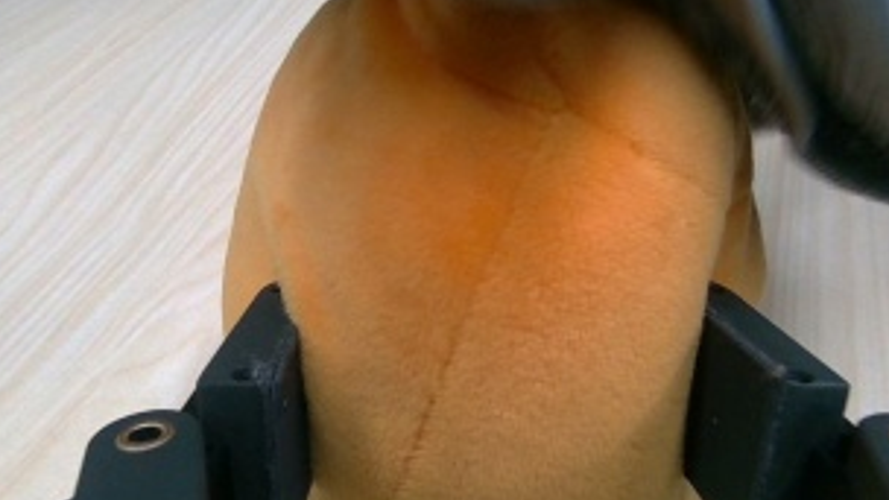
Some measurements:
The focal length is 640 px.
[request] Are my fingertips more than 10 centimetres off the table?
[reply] no
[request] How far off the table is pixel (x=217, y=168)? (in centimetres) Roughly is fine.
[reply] 0 centimetres
